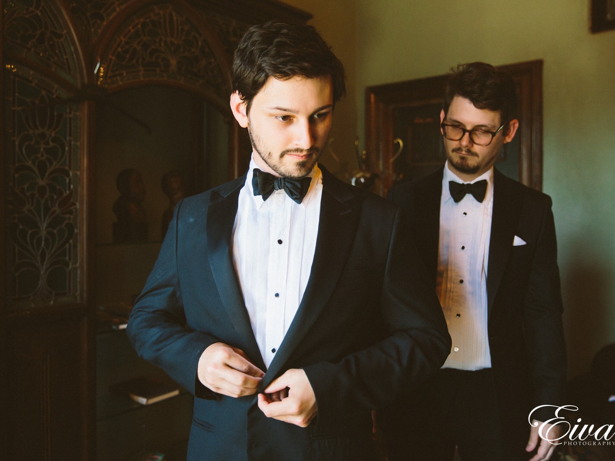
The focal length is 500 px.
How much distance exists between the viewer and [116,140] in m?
2.53

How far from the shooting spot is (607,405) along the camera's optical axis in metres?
2.53

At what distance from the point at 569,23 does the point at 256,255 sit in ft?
9.27

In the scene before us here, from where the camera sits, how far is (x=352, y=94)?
13.4 feet

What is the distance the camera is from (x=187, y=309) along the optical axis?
50.0 inches

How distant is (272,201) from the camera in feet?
4.26

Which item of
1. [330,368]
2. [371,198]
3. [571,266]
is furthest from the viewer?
[571,266]

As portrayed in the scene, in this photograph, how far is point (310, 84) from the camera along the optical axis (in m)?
1.16

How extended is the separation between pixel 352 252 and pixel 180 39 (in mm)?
1753

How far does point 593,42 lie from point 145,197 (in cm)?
275

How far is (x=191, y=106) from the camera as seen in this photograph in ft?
8.95

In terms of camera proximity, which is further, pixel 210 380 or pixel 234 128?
pixel 234 128

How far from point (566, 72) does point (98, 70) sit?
2.67 meters

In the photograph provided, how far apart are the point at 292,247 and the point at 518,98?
2590 millimetres

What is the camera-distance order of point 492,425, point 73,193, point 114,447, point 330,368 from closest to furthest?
point 330,368 → point 492,425 → point 73,193 → point 114,447

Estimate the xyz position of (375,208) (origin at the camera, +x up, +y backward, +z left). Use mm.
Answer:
(56, -1261, -173)

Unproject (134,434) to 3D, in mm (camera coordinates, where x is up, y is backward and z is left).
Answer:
(-1067, -2616, 902)

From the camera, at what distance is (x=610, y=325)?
293 cm

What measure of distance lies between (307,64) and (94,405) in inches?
72.0

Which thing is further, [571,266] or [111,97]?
[571,266]

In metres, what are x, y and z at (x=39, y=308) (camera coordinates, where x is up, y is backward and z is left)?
(-0.32, -2.03, 1.08)

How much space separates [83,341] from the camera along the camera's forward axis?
218cm

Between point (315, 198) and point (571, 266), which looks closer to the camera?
point (315, 198)
